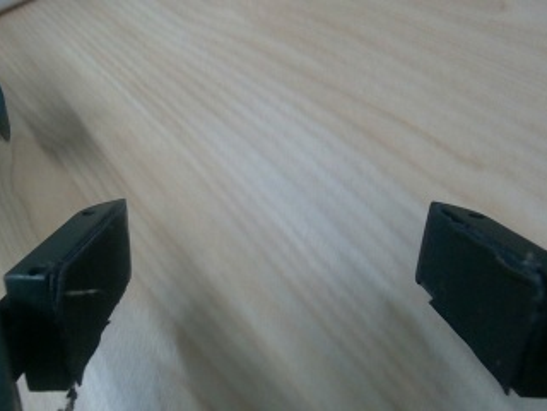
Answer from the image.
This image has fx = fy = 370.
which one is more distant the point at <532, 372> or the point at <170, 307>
the point at <170, 307>
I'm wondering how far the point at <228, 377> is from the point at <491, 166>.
approx. 11.8 cm
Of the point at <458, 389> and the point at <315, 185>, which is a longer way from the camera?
the point at <315, 185>
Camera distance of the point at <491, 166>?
approx. 14.3 cm
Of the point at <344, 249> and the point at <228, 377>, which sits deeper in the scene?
the point at <344, 249>
